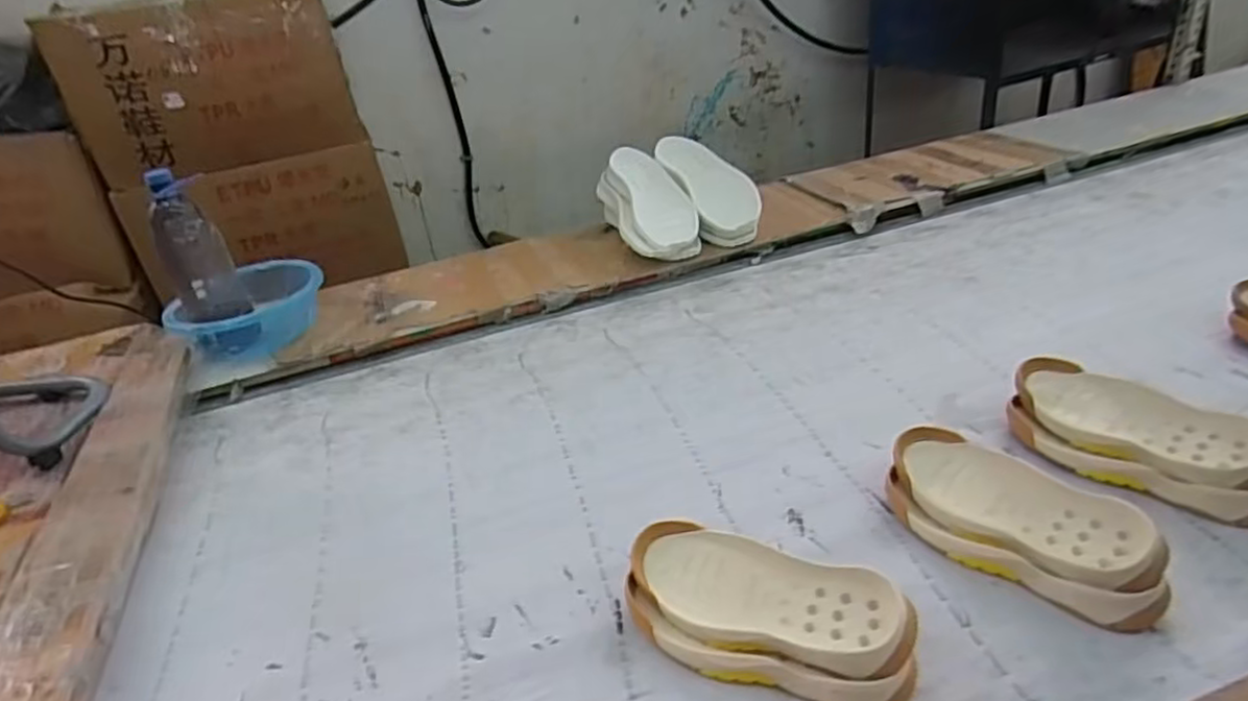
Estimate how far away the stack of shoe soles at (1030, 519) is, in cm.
63.3
